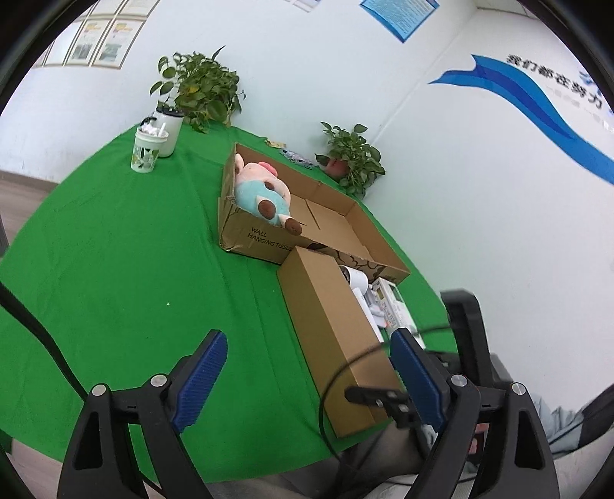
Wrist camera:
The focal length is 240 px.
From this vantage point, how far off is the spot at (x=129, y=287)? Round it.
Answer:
~0.23 m
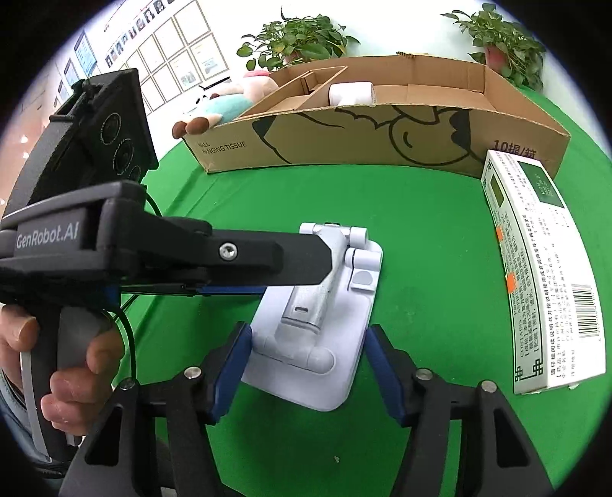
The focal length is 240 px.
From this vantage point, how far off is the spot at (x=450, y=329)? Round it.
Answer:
~0.12 m
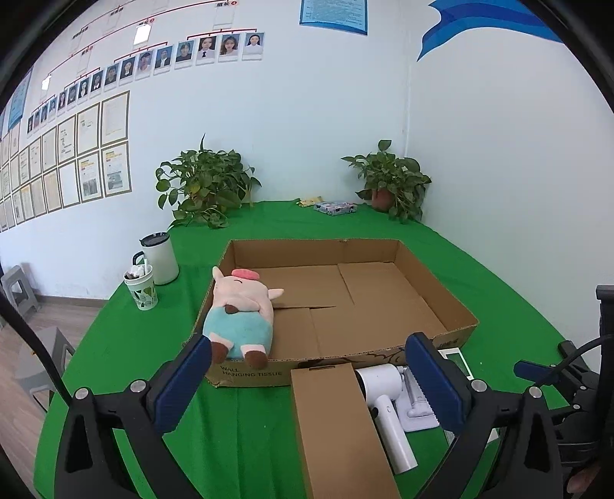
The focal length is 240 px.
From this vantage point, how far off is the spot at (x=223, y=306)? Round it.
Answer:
~0.32 m
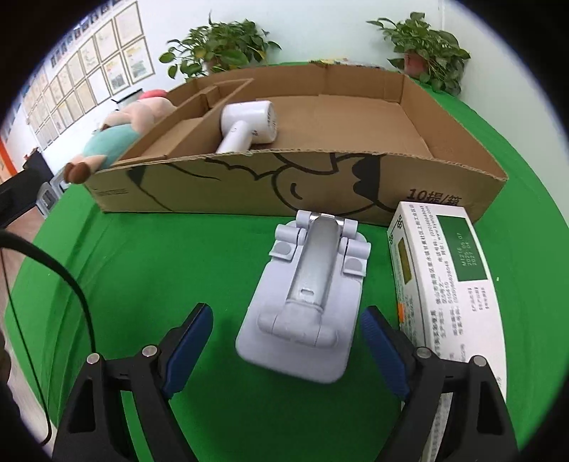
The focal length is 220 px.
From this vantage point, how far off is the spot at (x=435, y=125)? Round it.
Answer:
~0.20 m
